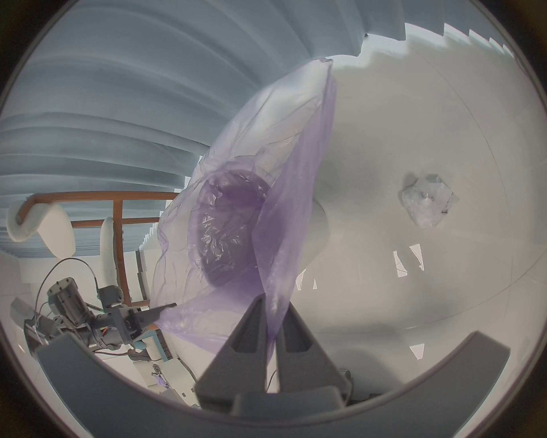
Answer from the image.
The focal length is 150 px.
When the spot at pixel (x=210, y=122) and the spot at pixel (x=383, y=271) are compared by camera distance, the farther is the spot at pixel (x=210, y=122).
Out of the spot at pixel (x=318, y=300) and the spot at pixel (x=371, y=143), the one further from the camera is the spot at pixel (x=318, y=300).
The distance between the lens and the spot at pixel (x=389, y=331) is 25.0 centimetres.
